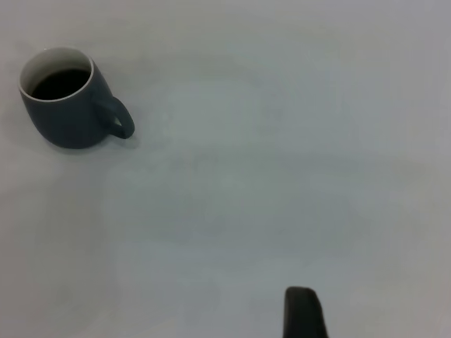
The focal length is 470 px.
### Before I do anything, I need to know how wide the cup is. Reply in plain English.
The cup: about 3.6 inches.

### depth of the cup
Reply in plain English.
It's about 20.0 inches away.

